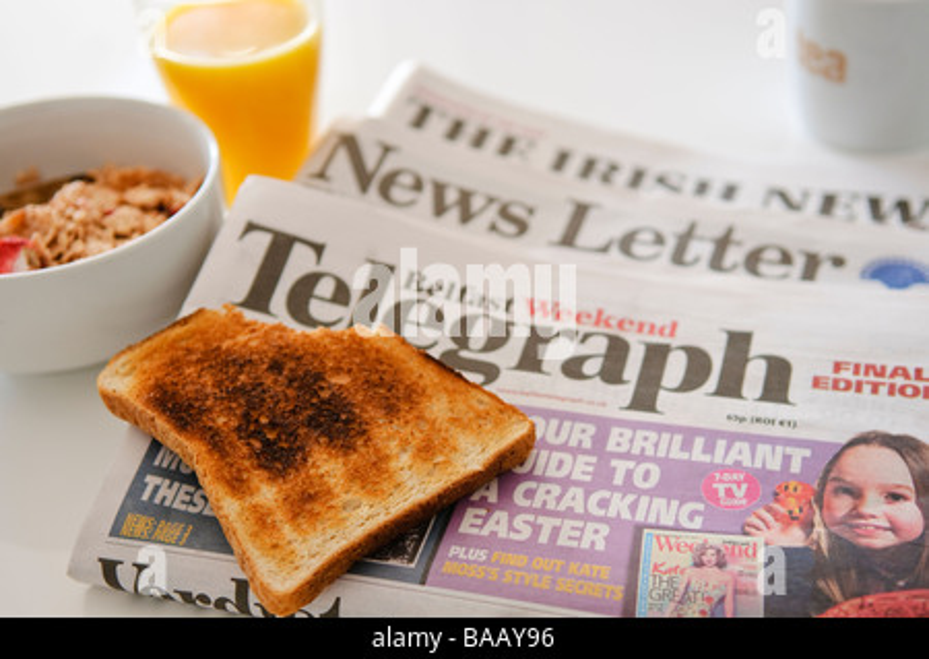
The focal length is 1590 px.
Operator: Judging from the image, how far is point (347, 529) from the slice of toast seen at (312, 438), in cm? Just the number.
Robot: 3.3
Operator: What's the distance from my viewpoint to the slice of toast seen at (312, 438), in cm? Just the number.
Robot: 42.8
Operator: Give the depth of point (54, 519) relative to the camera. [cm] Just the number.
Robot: 44.1
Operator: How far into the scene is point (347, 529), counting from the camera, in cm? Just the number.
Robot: 40.7
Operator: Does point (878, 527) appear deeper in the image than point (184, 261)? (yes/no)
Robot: no
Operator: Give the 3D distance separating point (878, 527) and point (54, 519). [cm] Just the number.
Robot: 22.2
